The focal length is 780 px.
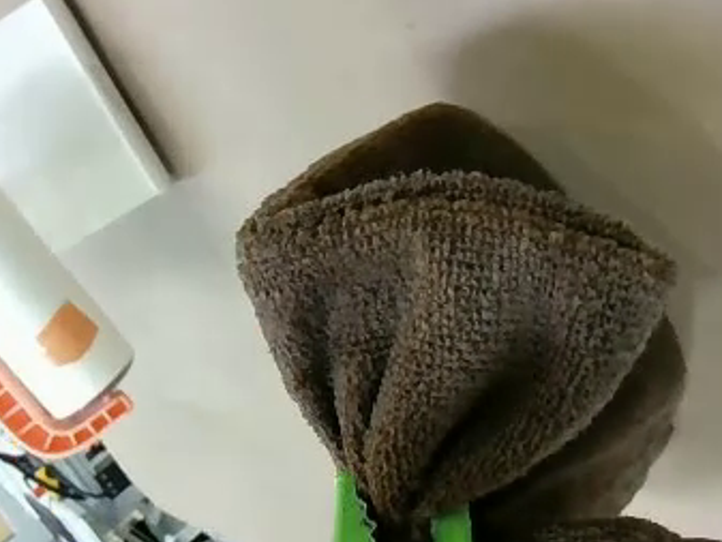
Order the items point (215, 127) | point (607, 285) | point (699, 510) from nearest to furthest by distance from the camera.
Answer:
1. point (607, 285)
2. point (699, 510)
3. point (215, 127)

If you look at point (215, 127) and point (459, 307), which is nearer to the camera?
point (459, 307)

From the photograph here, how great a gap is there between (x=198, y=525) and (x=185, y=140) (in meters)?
0.500

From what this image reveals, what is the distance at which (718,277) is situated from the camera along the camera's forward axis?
189mm

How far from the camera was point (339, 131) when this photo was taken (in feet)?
0.839

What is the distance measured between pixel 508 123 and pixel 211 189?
0.163m

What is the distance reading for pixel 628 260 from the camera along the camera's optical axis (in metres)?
0.118

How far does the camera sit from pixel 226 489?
58.2 cm

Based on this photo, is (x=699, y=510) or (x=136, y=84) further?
(x=136, y=84)

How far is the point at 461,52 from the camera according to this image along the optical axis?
0.204 m

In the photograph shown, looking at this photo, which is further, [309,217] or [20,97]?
[20,97]

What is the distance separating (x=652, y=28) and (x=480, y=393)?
0.096 metres

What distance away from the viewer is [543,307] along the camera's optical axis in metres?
0.121

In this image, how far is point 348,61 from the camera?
0.234m

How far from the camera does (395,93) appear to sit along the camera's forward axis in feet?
0.750

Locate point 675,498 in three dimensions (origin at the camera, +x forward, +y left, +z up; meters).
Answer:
(0.246, -0.109, -0.075)

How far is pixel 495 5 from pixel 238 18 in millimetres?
102

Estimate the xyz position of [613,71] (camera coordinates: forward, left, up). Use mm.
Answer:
(176, -61, 47)

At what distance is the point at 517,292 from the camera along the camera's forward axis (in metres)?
0.121

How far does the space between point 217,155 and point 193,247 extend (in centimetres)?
7.4

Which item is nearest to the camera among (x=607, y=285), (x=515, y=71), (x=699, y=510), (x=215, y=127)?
(x=607, y=285)

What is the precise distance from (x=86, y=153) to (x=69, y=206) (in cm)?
2.6

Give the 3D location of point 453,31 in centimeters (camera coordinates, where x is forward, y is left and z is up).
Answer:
(20.1, -2.6, 6.3)
